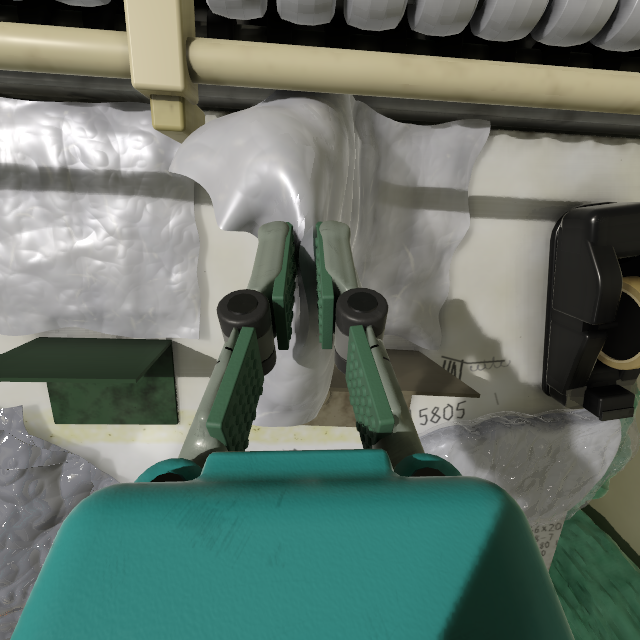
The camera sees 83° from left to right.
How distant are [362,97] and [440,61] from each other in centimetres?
12.6

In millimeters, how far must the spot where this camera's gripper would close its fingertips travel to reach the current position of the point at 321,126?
64

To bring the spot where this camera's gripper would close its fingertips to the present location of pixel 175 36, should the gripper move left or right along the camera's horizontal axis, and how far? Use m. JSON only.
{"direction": "left", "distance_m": 0.049}

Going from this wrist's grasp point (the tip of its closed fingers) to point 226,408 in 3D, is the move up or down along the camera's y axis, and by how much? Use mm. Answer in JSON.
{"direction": "down", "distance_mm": 38}

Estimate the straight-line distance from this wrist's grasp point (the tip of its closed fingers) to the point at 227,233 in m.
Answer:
0.182

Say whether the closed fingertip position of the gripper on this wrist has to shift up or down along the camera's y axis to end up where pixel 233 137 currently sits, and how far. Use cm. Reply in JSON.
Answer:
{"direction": "up", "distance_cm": 5.2}

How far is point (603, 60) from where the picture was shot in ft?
0.746

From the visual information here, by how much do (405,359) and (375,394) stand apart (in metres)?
0.235

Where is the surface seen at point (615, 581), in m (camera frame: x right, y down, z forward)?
(0.735, 0.651, 0.900)

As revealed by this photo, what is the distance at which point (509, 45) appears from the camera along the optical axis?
0.728ft

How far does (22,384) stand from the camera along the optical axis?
0.323 meters

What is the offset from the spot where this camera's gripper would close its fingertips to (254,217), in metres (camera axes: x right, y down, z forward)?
(-0.021, -0.023, 0.011)

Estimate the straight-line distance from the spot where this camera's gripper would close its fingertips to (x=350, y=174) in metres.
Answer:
0.086

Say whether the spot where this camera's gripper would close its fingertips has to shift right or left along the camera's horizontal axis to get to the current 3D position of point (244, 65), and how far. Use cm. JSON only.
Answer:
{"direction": "left", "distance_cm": 2.4}

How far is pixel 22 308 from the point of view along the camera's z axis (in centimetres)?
29.2

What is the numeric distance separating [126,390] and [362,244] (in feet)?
0.807

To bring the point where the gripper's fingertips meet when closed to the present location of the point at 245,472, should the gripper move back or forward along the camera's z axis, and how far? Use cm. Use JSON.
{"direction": "back", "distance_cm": 7.5}

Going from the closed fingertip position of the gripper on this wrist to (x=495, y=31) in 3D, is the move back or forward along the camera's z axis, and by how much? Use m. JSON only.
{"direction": "forward", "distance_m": 0.052}

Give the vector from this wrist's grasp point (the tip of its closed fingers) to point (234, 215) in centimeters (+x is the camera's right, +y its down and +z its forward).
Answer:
(-2.8, -2.2, 0.7)

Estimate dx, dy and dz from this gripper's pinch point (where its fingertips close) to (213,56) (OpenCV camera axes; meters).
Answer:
(-0.036, -0.085, 0.007)
